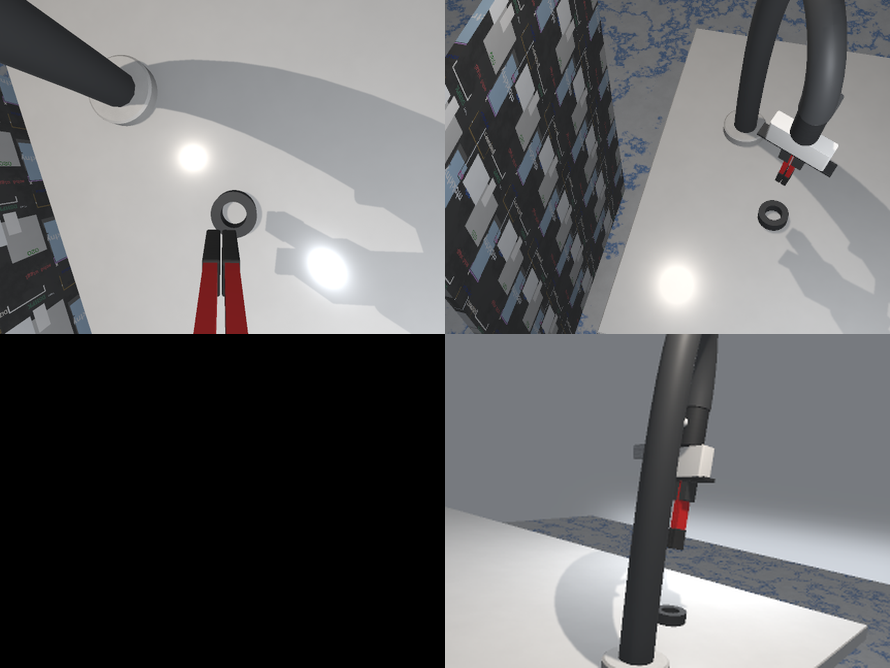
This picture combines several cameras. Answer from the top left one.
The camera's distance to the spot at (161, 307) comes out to twenty-nine centimetres.
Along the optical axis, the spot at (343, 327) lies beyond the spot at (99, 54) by five centimetres.
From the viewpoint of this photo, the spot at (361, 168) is twenty-five centimetres away.
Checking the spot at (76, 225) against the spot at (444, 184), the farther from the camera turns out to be the spot at (76, 225).
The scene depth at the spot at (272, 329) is twenty-seven centimetres.
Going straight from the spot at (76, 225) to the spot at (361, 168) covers thirty-nine centimetres.
